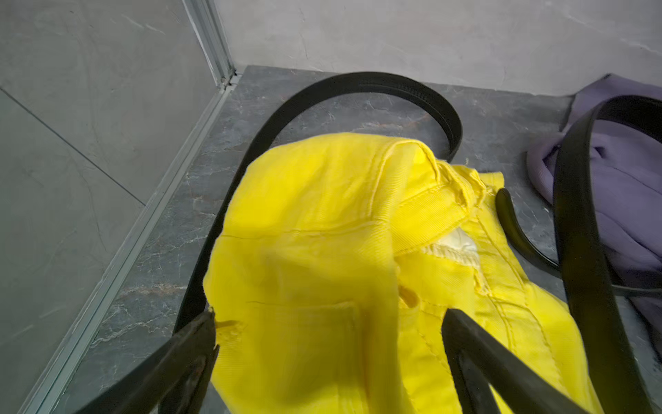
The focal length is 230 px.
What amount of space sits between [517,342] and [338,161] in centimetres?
16.7

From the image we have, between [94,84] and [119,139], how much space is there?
0.061 metres

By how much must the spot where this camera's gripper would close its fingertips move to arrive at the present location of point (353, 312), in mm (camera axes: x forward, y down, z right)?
(25, 5, 12)

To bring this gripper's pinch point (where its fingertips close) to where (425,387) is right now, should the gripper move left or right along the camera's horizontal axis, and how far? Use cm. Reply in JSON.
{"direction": "right", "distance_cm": 5.6}

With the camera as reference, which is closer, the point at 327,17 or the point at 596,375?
the point at 596,375

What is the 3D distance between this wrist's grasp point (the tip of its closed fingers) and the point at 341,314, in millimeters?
28

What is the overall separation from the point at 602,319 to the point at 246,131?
42.5 centimetres

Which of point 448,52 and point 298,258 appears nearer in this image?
point 298,258

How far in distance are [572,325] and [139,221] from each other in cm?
48.7

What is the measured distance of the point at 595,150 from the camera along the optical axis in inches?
11.19

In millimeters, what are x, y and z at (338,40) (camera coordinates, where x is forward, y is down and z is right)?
(404, -256, 13)

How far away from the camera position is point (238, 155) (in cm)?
33.2

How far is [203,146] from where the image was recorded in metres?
0.342

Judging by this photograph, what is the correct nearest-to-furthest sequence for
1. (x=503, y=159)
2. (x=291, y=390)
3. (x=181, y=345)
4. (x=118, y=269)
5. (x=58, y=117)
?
(x=181, y=345)
(x=291, y=390)
(x=58, y=117)
(x=118, y=269)
(x=503, y=159)

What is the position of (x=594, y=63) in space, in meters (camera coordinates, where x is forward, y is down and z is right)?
(0.369, -0.200, 0.423)

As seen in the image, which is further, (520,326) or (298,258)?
(520,326)

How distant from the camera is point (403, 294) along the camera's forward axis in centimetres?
16.0

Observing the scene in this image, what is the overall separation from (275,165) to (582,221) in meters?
0.280

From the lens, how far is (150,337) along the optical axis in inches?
8.57

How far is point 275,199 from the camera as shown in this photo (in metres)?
0.183

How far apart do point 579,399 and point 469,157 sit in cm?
25.0

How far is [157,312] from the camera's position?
229mm

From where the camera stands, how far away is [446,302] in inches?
5.99

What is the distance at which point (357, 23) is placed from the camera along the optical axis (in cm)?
37.9

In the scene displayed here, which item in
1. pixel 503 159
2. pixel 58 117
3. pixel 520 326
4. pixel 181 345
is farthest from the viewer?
pixel 503 159

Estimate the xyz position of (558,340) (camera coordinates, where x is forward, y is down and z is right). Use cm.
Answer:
(17.6, 10.2, 17.3)

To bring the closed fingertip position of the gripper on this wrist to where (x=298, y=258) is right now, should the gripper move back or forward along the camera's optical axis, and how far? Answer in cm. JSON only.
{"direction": "forward", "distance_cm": 4.4}
